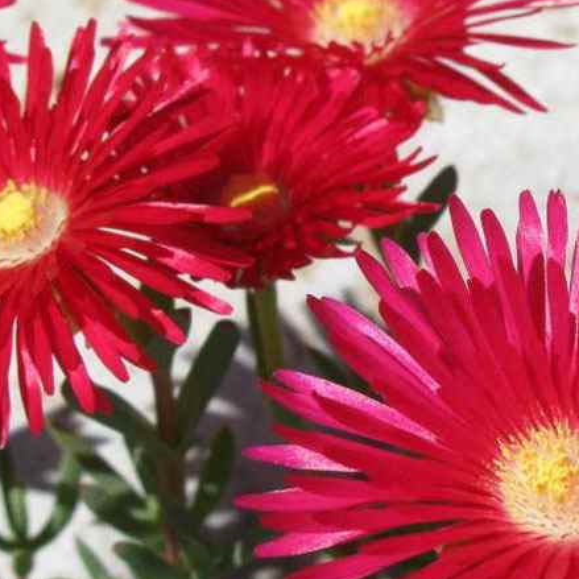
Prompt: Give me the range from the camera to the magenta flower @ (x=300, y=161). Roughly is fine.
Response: Approximately 19 centimetres

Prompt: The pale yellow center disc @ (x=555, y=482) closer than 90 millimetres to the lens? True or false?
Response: False

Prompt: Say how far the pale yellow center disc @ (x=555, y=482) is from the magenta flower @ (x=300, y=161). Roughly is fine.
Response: Approximately 4 centimetres

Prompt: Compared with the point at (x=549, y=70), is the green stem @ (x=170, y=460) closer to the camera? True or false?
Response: True

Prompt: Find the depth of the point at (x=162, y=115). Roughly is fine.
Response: Approximately 19 centimetres

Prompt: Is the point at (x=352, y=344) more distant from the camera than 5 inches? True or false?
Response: True

